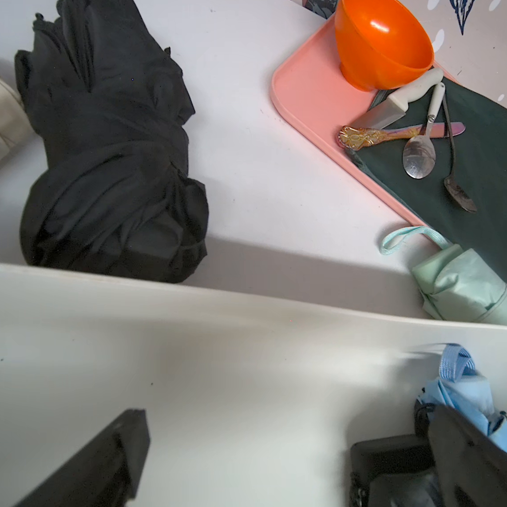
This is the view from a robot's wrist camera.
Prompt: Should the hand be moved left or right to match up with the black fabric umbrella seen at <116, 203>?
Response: left

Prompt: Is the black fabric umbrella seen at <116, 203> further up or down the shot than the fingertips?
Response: up

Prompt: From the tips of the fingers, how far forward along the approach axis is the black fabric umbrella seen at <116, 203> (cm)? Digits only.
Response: 6.2

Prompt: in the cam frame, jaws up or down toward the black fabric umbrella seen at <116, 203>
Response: up

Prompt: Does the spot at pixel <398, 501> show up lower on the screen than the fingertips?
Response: yes

